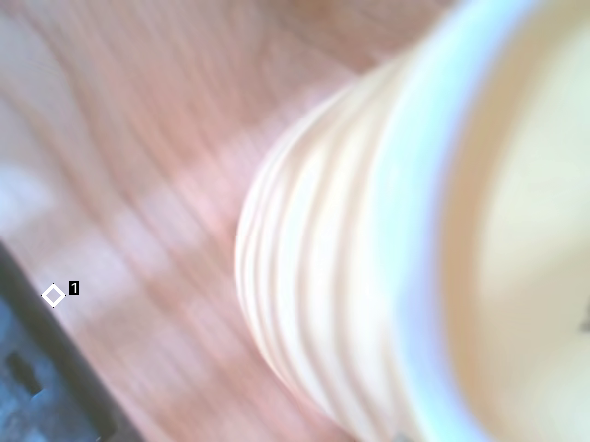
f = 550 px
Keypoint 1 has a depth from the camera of 9.2 in.
